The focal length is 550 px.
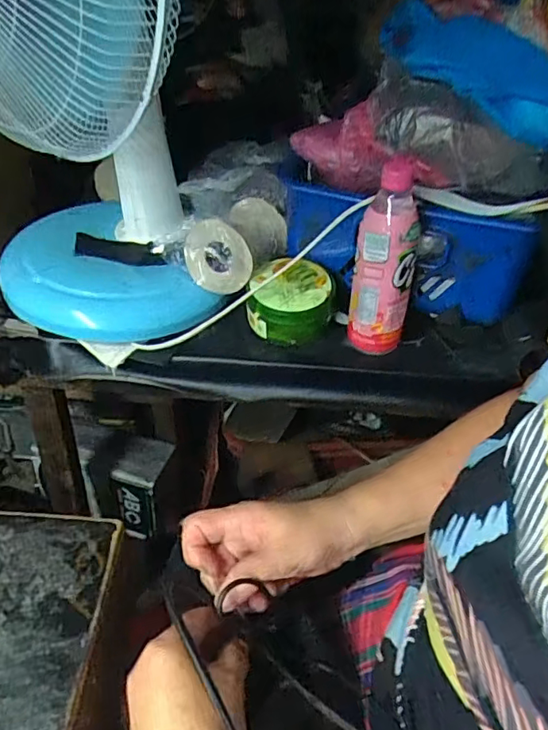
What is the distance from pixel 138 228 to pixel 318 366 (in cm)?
29.1

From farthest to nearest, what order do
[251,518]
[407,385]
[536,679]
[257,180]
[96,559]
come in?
[257,180], [407,385], [251,518], [96,559], [536,679]

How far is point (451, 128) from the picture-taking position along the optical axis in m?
0.540

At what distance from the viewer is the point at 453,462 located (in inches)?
16.79

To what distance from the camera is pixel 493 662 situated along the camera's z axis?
0.234 meters

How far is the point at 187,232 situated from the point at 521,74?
37.2 centimetres

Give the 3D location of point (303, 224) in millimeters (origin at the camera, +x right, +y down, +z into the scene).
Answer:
(35, -167, 653)

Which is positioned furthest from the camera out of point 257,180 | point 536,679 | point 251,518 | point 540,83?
point 257,180

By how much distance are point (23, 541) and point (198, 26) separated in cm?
140.4

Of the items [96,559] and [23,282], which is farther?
[23,282]

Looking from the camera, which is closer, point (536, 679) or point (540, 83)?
point (536, 679)

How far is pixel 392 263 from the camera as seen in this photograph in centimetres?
55.1

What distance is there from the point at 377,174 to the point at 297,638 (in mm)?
487

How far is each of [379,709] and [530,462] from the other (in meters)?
0.188

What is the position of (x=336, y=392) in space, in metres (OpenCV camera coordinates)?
(0.071, 0.031, 0.626)

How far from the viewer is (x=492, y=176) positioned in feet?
1.840

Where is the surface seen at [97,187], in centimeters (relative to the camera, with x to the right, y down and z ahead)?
(-28.7, -28.8, 89.6)

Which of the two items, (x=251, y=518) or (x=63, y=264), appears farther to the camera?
(x=63, y=264)

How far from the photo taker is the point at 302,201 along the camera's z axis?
642 millimetres

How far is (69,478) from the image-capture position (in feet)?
2.641

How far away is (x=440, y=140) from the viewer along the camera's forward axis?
1.812 feet

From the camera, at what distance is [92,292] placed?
62.4cm

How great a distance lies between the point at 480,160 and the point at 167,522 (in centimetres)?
79.5
